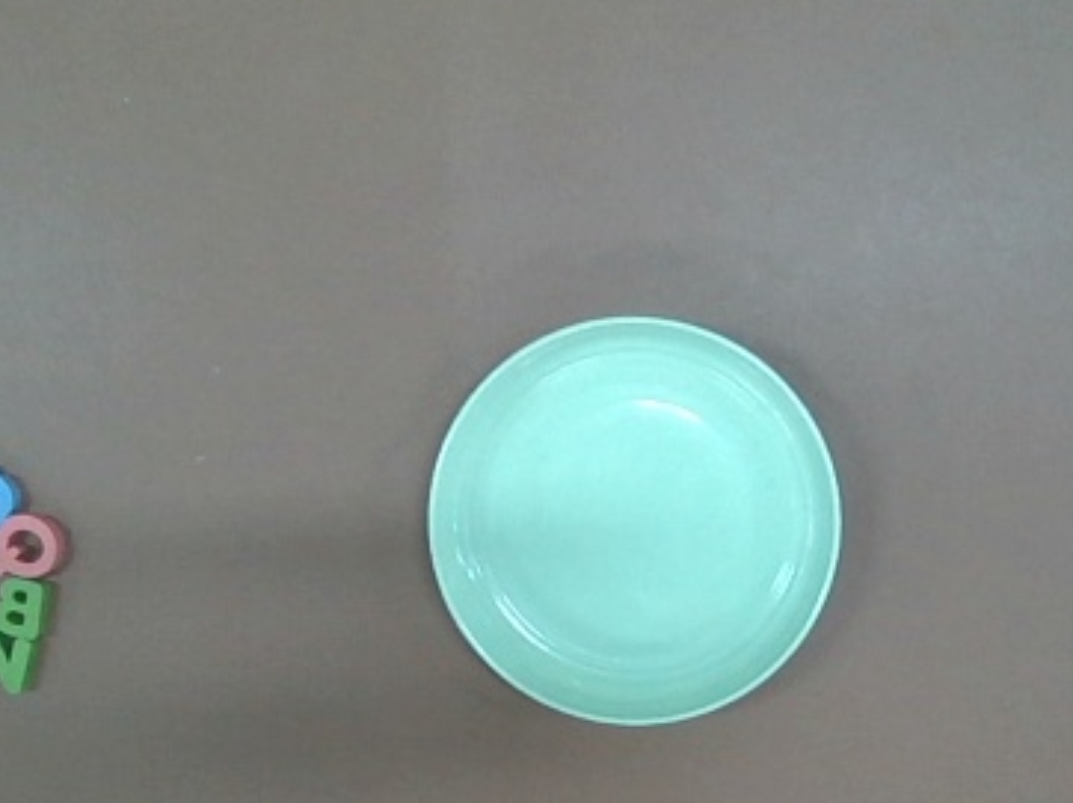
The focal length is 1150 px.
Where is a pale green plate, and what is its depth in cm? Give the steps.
Location: (632, 484)
Endpoints: (431, 521), (840, 521)
Size in the image = 840 − 431 = 409 px
Actual size ≈ 19.7 cm
Depth = focal length × actual size / size in the image = 1150 × 19.7 / 409 = 55.4 cm
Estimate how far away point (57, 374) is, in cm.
56.9
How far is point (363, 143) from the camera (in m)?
0.546
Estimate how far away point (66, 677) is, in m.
0.599
